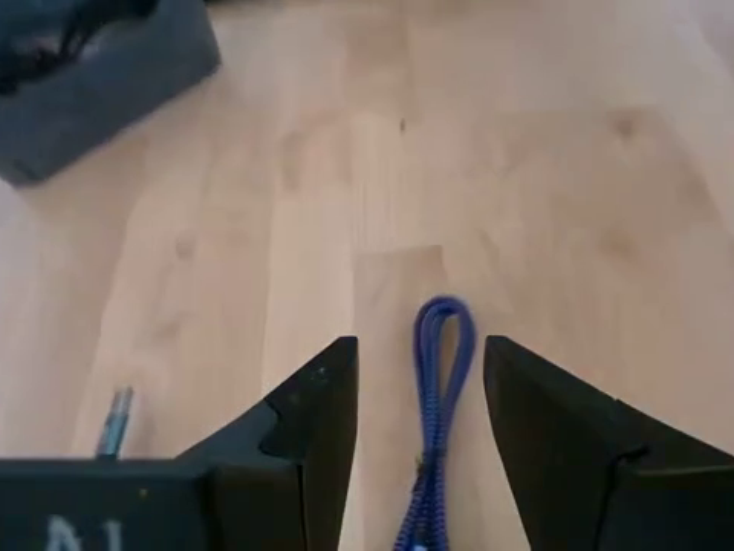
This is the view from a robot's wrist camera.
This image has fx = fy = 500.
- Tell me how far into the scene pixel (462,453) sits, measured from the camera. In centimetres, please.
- 20.7 cm
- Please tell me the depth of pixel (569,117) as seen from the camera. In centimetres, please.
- 29.3 cm
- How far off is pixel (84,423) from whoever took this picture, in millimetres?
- 244 mm
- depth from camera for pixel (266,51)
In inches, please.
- 15.0 in
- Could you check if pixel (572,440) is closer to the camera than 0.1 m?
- yes
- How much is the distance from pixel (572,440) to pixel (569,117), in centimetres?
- 27.1 cm
